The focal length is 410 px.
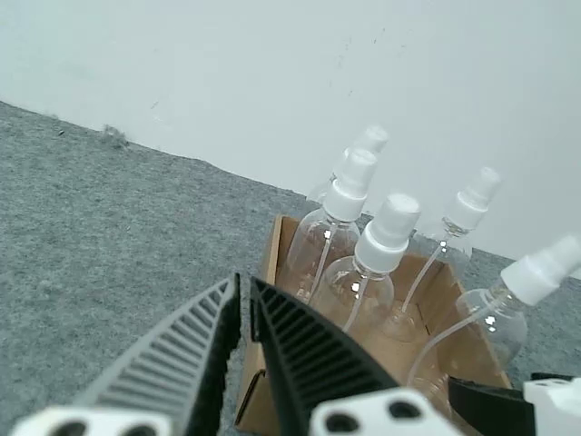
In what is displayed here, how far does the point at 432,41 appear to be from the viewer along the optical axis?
18.68 inches

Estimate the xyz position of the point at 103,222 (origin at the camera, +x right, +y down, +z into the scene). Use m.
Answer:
(-0.203, -0.002, 0.450)

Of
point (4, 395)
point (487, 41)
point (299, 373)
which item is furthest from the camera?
point (487, 41)

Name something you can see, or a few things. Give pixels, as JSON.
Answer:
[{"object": "box", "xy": [272, 259]}]

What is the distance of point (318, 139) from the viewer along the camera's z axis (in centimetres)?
55.2

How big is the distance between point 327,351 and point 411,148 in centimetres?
49.3

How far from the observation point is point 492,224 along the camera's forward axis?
606 mm

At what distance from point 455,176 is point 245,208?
288 millimetres

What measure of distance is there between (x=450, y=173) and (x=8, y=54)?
60.3 cm

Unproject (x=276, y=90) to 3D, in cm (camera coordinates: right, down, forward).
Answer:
(-1.6, -16.9, 52.2)

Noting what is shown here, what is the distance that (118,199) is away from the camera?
1.595 ft

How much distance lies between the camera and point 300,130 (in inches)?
21.54

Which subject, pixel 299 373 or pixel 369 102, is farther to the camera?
pixel 369 102

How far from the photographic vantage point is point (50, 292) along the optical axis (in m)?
0.36

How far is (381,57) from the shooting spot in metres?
0.49

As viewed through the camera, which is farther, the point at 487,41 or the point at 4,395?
the point at 487,41

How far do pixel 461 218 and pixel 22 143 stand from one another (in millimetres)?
520

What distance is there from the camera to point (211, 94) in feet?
1.75
